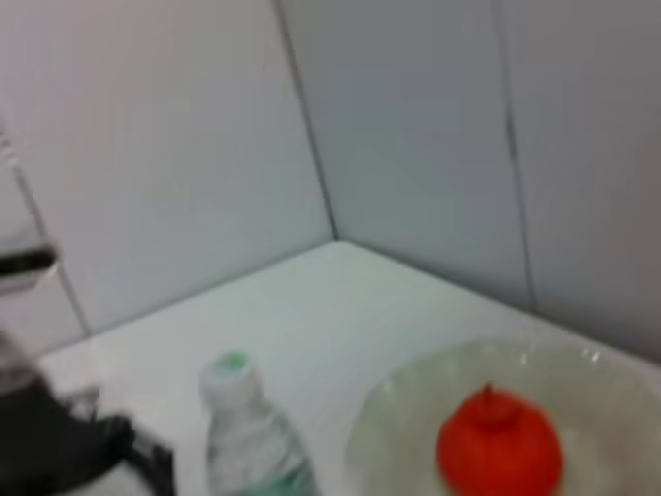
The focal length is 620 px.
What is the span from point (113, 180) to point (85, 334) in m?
0.213

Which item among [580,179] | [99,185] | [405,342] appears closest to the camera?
[580,179]

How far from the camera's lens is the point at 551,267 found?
643 mm

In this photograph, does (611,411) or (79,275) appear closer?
(611,411)

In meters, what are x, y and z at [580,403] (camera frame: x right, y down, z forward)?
(0.185, 0.117, 0.479)

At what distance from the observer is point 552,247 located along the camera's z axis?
631 mm

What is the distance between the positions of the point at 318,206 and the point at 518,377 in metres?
0.550

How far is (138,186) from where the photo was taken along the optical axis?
2.767 ft

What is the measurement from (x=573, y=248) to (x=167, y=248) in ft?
1.776

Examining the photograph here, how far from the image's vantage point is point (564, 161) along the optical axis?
1.890 feet

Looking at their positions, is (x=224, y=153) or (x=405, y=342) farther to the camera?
(x=224, y=153)

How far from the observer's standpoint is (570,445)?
47.3cm

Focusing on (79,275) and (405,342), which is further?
(79,275)

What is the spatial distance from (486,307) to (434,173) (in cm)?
16.7

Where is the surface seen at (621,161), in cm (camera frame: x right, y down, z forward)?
(23.8, -7.4, 52.9)

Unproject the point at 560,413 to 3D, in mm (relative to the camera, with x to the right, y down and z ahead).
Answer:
(173, 127, 489)

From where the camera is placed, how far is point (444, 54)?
0.647m

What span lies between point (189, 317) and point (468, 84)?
479 millimetres

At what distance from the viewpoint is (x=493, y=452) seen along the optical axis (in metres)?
0.422

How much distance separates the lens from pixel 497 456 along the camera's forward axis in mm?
420

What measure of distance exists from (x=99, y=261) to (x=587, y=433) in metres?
0.634

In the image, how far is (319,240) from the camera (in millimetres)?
1015

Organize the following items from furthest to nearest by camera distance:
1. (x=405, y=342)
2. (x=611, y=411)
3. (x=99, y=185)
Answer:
(x=99, y=185)
(x=405, y=342)
(x=611, y=411)
